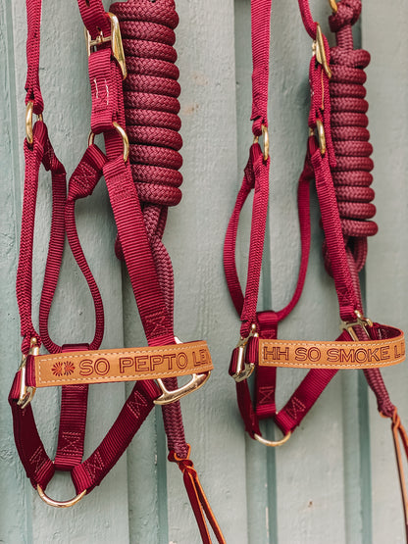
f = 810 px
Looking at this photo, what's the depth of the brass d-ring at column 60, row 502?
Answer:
That's 72.5 centimetres.
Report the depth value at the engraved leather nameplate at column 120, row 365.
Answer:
Approximately 68.4 centimetres.
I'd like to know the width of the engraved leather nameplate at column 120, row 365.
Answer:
Around 2.7 centimetres across.
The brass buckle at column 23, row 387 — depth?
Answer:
The brass buckle at column 23, row 387 sits about 69.4 centimetres away.
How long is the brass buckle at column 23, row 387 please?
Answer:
Around 6.2 centimetres, longest side.
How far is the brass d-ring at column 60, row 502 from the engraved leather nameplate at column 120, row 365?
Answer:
roughly 14.6 centimetres
